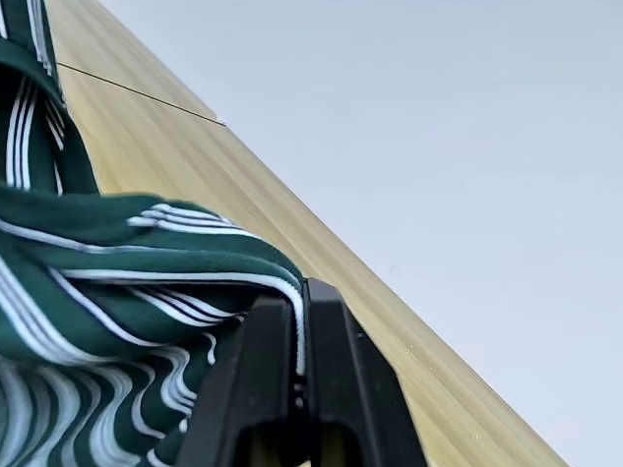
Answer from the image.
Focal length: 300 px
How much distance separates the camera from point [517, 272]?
21.0 in
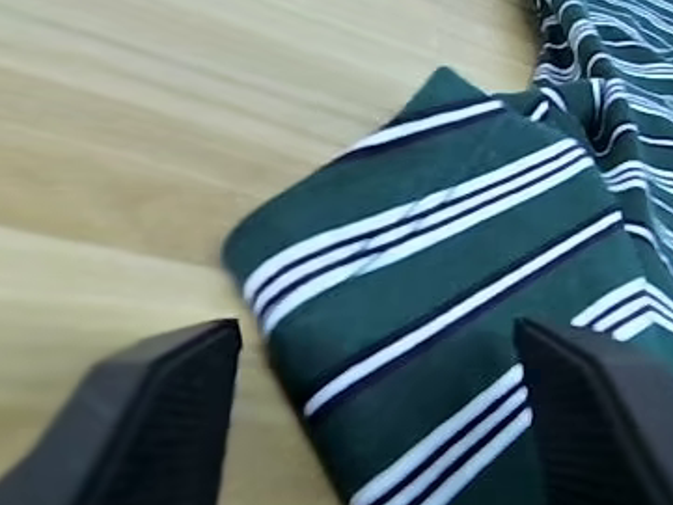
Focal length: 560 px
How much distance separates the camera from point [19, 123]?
4.7 in
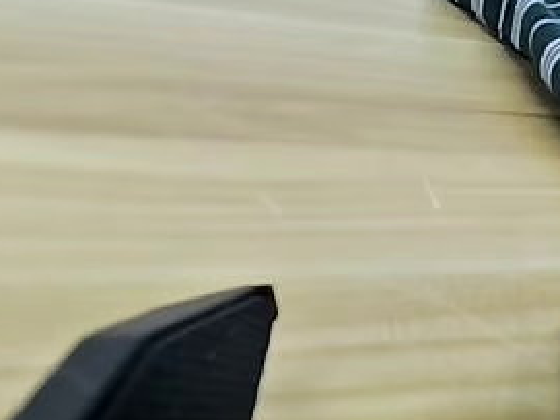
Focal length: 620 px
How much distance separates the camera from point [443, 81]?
9.5 in
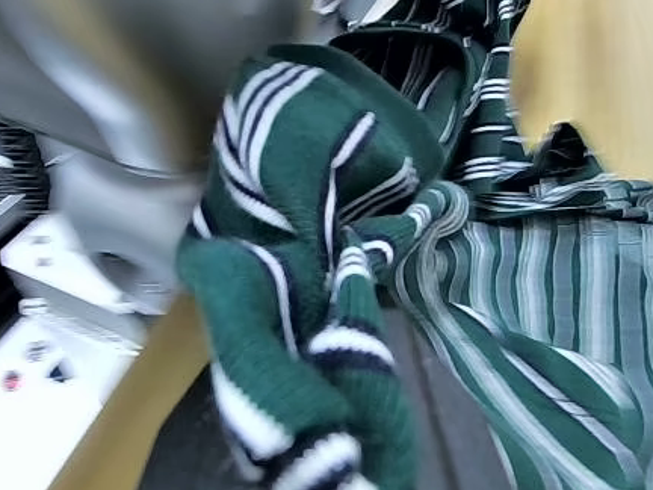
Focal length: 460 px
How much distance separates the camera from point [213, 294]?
2.4 in
